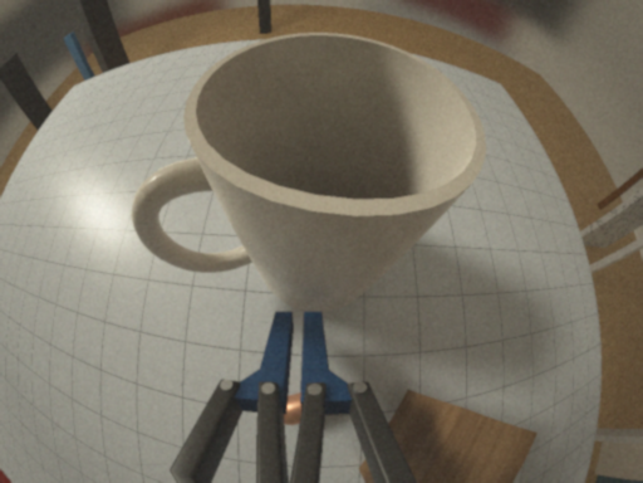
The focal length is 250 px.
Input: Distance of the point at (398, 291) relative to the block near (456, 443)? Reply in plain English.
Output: Straight-line distance, the block near (456, 443) to the point at (398, 291): 0.097 m.
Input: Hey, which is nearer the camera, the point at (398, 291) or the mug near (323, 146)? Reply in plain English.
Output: Looking at the point at (398, 291) and the mug near (323, 146), the camera sits closer to the mug near (323, 146).
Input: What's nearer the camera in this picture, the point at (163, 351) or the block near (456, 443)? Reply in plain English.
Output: Between the block near (456, 443) and the point at (163, 351), the nearer to the camera turns out to be the block near (456, 443).
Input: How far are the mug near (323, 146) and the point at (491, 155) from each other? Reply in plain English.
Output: The distance separating the mug near (323, 146) and the point at (491, 155) is roughly 0.206 m.
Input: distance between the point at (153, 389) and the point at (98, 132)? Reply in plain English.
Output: The vector from the point at (153, 389) to the point at (98, 132) has a length of 0.291 m.
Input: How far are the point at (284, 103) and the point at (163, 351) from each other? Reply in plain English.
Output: A string stretched from the point at (284, 103) to the point at (163, 351) would measure 0.153 m.
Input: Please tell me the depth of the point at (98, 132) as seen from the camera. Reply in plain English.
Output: The camera sees the point at (98, 132) at a depth of 0.197 m.
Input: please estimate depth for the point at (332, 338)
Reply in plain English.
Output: By my estimate, the point at (332, 338) is 0.136 m from the camera.
